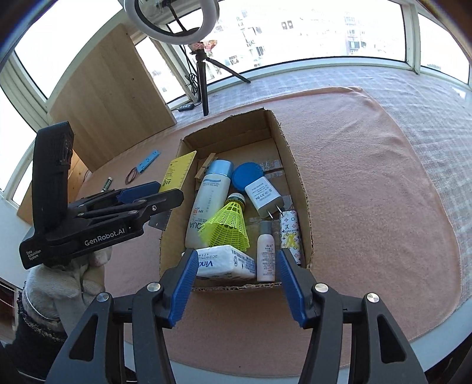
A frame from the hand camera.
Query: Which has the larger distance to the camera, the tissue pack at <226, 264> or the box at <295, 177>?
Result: I think the box.
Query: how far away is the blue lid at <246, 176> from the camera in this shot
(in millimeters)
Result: Somewhere near 269 mm.
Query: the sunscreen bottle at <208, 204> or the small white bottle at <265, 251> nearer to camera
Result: Going with the small white bottle.
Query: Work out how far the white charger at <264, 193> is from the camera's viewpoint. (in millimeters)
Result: It's roughly 231 mm from the lens.
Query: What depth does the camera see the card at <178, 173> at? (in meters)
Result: About 0.203 m.
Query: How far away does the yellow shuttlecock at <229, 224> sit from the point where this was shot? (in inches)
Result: 7.7 in.
